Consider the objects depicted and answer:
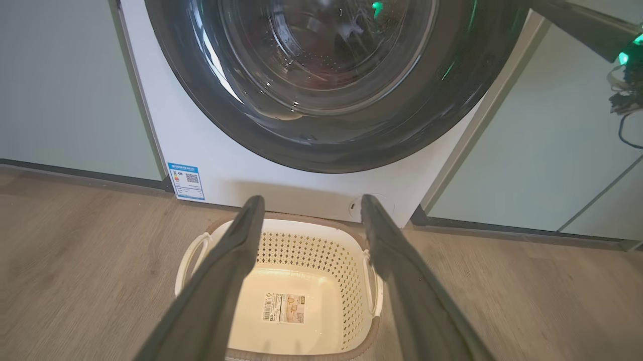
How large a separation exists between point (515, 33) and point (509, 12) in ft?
0.08

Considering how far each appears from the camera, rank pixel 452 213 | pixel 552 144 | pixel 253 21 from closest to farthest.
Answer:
pixel 253 21, pixel 552 144, pixel 452 213

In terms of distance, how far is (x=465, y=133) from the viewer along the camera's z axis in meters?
0.48

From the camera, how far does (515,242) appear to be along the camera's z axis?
2.465 ft

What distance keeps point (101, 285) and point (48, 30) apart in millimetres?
479

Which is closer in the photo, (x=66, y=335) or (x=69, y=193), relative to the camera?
(x=66, y=335)

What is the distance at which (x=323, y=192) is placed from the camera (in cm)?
59.5

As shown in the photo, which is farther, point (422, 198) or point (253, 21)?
point (422, 198)

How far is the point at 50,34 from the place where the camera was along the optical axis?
0.38m

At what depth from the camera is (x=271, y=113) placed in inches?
17.59

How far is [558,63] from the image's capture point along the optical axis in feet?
1.27

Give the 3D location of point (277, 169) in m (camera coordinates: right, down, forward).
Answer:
(-0.095, -0.008, 0.552)

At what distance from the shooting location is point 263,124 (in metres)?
0.45

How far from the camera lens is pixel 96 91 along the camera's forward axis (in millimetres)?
448

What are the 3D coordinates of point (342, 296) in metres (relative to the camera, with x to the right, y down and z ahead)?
(0.048, 0.255, 0.509)

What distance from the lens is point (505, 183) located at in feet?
1.85

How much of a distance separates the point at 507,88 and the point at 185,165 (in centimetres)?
65.9

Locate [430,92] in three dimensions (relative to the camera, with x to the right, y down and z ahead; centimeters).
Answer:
(17.4, -12.9, 38.7)

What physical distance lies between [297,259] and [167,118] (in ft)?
1.30

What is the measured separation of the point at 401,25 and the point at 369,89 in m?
0.10

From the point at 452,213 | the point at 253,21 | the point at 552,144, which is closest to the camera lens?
the point at 253,21

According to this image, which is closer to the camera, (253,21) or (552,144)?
(253,21)

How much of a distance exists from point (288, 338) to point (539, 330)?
0.58m
